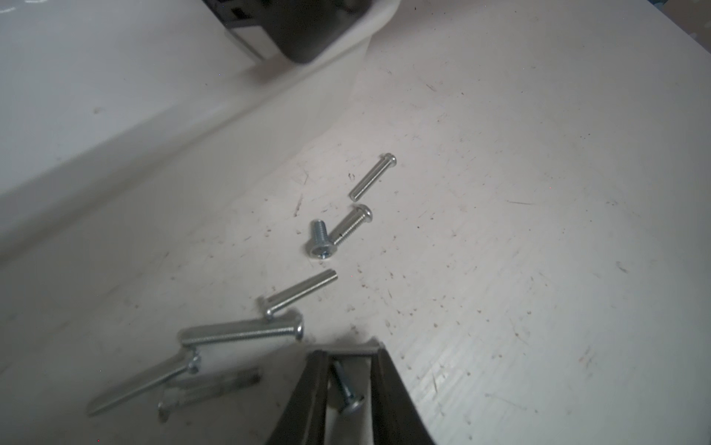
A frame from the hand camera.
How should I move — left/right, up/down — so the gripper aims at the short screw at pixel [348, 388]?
Left: 1 millimetre and down: 11 millimetres.
